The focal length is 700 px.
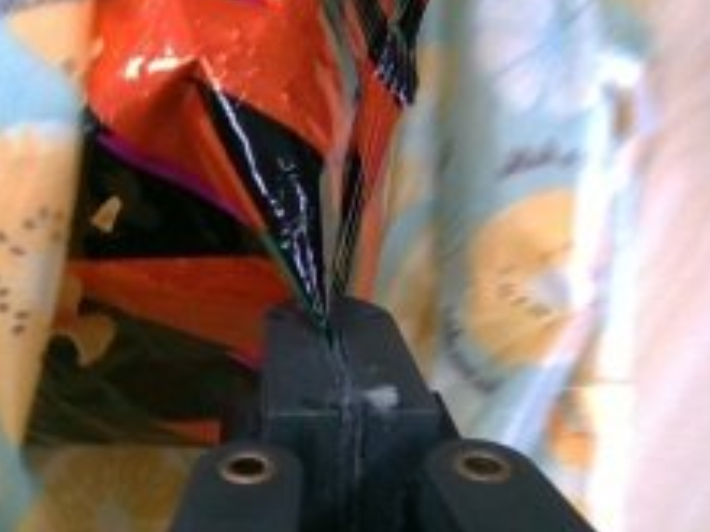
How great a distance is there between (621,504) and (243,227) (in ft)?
0.46

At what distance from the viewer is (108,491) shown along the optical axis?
16.9 cm

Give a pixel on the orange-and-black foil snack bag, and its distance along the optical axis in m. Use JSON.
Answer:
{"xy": [259, 95], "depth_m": 0.091}

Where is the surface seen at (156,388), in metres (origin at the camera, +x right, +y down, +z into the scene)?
(-0.042, 0.026, 0.143)

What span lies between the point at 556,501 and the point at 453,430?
0.72 inches

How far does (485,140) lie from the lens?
0.23 meters

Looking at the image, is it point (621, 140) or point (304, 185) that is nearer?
point (304, 185)

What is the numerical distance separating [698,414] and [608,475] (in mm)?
31

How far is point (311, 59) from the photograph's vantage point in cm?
9.5

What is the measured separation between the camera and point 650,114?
24.2 cm

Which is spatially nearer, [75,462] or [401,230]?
[75,462]

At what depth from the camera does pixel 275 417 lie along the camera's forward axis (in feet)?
0.25

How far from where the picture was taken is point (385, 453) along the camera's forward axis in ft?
0.26

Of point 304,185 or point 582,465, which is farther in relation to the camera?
point 582,465

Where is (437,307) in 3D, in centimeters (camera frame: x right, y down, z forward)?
(2.3, 1.3, 21.1)

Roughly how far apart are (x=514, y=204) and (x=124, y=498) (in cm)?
14.0

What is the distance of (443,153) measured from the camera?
0.23 m

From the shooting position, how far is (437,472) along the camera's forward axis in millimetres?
72
